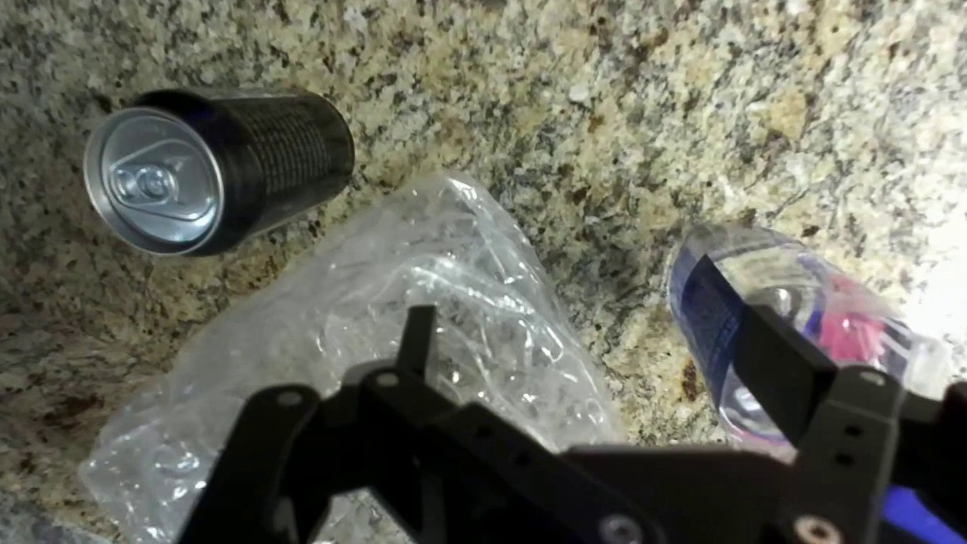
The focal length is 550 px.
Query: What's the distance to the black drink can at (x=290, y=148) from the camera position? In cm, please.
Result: 24 cm
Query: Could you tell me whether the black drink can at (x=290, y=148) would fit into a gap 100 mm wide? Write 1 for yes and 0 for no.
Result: 1
